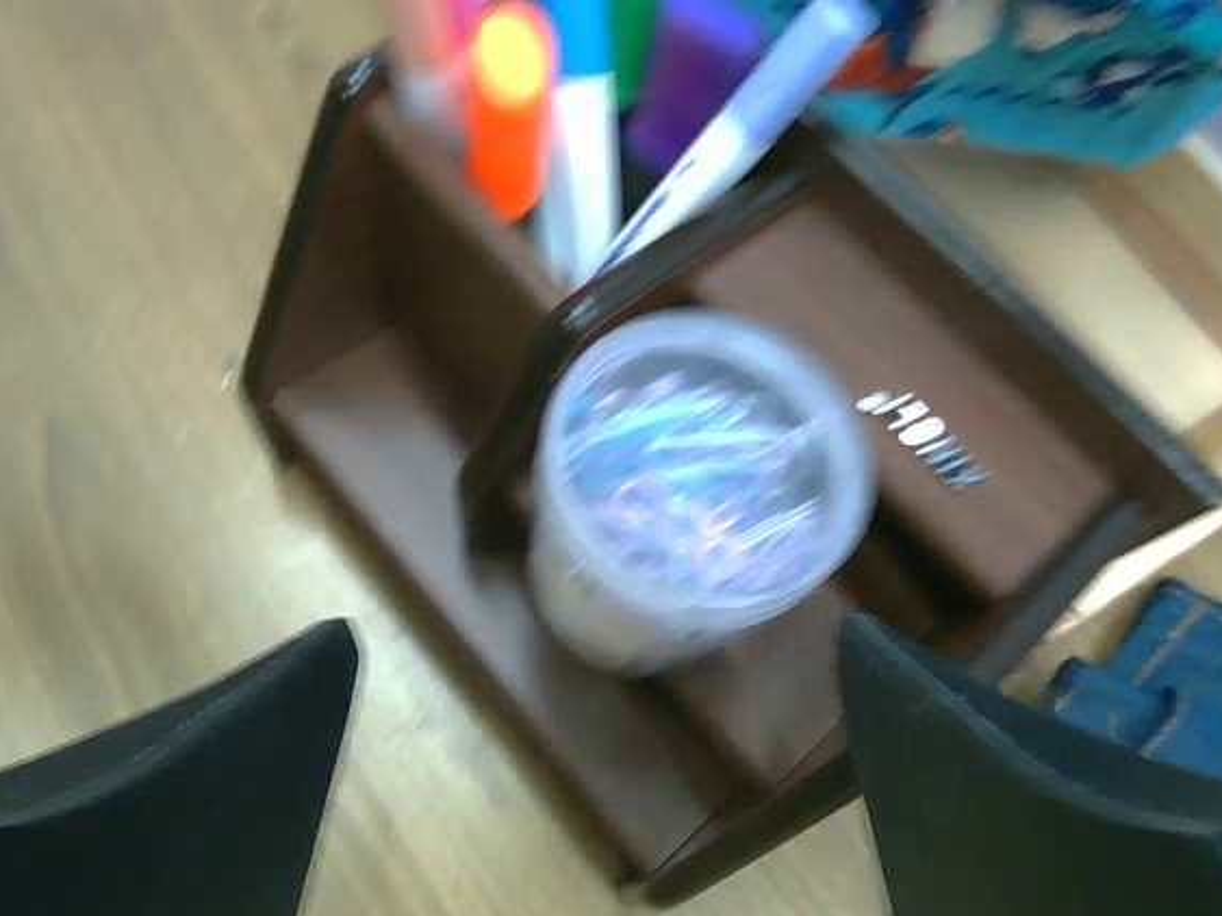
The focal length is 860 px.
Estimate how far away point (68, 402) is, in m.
0.28
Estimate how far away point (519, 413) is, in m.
0.18
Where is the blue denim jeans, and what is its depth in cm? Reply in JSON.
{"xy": [1207, 689], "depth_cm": 30.2}
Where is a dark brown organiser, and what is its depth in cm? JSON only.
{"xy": [415, 335], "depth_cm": 25.1}
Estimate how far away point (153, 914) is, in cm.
8.5
